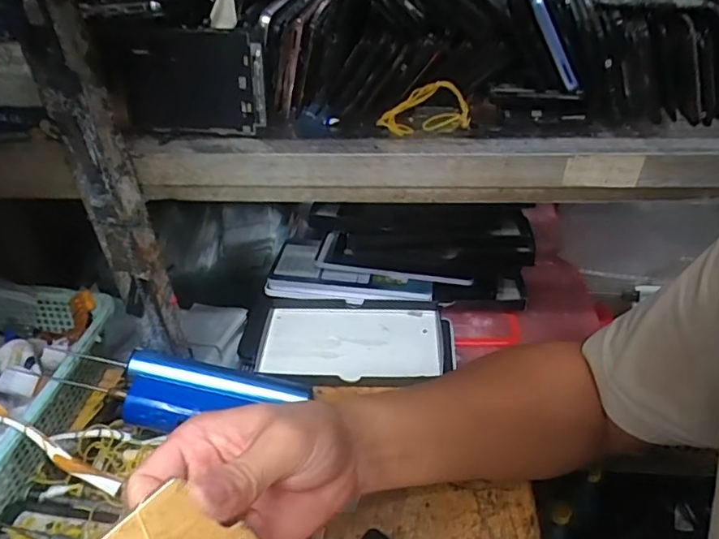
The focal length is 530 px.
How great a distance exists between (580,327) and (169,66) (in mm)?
481

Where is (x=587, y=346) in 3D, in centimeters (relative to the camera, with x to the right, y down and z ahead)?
(17.6, 5.9, 41.1)

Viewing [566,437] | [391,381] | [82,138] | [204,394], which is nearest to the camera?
[82,138]

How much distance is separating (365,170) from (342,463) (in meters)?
0.20

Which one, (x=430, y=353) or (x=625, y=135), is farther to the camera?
(x=430, y=353)

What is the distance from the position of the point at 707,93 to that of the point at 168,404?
44.7 cm

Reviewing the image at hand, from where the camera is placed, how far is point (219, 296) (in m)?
0.79

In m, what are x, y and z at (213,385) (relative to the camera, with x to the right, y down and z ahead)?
(-0.121, 0.096, 0.441)

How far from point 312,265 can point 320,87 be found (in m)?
0.22

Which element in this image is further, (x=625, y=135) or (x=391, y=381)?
(x=391, y=381)

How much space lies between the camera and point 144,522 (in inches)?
8.63

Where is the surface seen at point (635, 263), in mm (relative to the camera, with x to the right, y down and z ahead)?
(328, -7, 633)

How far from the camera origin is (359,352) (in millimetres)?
515

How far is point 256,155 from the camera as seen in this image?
0.37 metres

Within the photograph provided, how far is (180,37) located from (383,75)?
14.3 cm

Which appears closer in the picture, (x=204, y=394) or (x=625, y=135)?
(x=625, y=135)

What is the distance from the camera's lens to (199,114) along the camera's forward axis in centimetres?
39.3

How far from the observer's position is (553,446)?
378mm

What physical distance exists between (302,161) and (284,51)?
0.09 metres

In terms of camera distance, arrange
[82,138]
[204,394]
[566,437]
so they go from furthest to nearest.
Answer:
[204,394], [566,437], [82,138]

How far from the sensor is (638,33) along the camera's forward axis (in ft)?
1.15

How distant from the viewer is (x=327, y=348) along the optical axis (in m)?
0.52

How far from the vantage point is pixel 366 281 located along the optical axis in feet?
1.90
